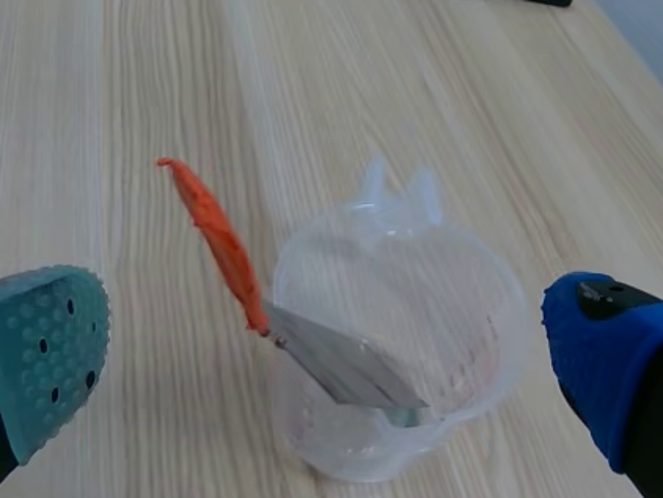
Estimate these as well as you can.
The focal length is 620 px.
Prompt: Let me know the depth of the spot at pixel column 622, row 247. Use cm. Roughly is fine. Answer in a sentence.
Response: In this image, the depth of the spot at pixel column 622, row 247 is roughly 40 centimetres.

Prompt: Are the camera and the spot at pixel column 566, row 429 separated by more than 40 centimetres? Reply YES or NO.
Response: NO.

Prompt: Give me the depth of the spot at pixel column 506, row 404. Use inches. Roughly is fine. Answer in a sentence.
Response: From the viewpoint of this photo, the spot at pixel column 506, row 404 is 12 inches away.

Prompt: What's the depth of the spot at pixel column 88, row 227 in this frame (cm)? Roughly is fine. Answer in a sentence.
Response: The spot at pixel column 88, row 227 sits 31 centimetres from the camera.

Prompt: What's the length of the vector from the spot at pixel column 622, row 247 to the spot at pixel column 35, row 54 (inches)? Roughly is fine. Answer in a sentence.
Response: A string stretched from the spot at pixel column 622, row 247 to the spot at pixel column 35, row 54 would measure 15 inches.

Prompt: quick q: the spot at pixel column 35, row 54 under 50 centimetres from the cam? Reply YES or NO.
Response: YES.

